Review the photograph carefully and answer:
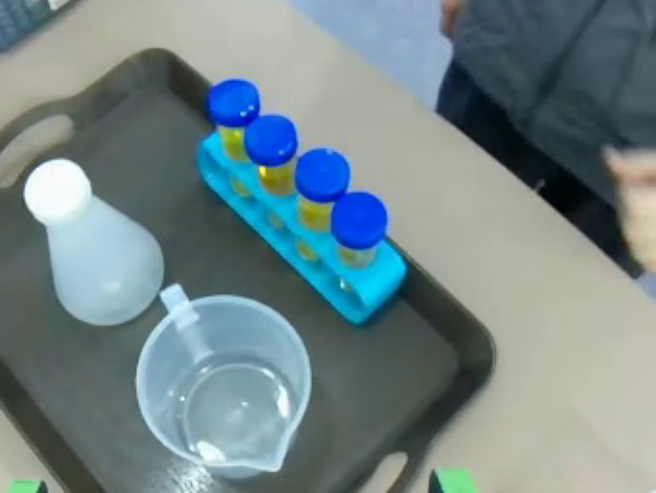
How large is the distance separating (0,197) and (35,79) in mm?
128

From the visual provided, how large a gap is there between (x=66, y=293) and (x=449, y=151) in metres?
0.324

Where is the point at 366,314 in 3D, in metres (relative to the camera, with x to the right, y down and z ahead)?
(0.027, 0.046, 0.474)

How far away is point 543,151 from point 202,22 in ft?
1.154

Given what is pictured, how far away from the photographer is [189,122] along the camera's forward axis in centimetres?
57.2

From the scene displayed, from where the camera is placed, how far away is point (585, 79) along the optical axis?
22.04 inches

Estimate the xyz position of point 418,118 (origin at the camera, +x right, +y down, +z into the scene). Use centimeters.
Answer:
(7.8, -10.8, 58.6)

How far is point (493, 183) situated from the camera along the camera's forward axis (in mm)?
563

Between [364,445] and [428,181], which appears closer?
[364,445]

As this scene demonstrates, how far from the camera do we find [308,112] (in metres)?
0.583

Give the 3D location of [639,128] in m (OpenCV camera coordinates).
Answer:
(0.267, -0.102, 0.553)

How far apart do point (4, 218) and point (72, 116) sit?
10.3cm

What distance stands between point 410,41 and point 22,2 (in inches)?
53.54

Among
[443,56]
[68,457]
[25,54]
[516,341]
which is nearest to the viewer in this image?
[68,457]

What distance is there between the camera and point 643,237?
49.7 cm

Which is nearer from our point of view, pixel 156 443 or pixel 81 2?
pixel 156 443

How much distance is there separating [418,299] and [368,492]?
0.141 metres

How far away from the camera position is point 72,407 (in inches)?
18.40

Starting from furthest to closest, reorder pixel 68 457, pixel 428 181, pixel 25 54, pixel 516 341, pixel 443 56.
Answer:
pixel 443 56 → pixel 25 54 → pixel 428 181 → pixel 516 341 → pixel 68 457

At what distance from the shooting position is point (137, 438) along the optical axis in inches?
18.13

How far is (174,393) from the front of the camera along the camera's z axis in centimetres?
42.9

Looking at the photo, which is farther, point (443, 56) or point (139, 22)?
point (443, 56)

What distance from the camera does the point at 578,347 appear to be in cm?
50.8
